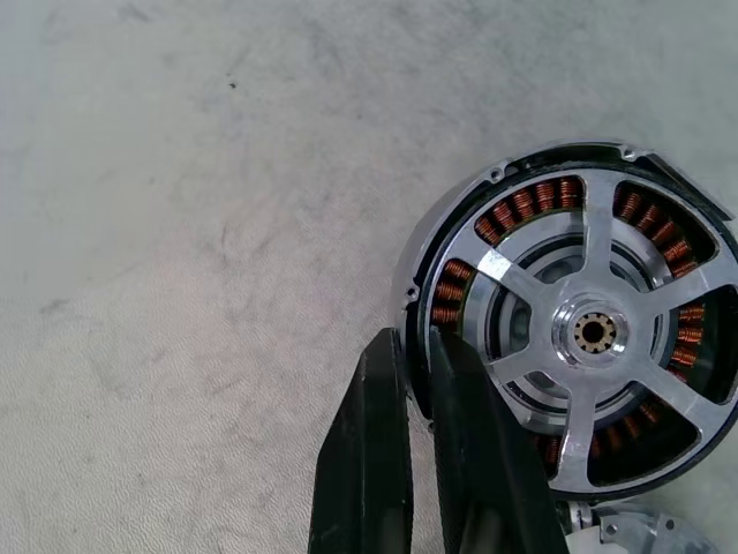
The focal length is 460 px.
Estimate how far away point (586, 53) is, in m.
0.152
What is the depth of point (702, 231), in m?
0.091
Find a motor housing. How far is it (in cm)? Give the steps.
Pixel: (577, 335)
Opposite edges: (564, 143), (564, 495)
Span in pixels = 495 - 143 = 352 px
Actual span ~ 7.3 cm
Distance from the camera = focal length * actual span / span in pixels = 460 * 7.3 / 352 = 9.5 cm
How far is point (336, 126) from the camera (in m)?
0.138
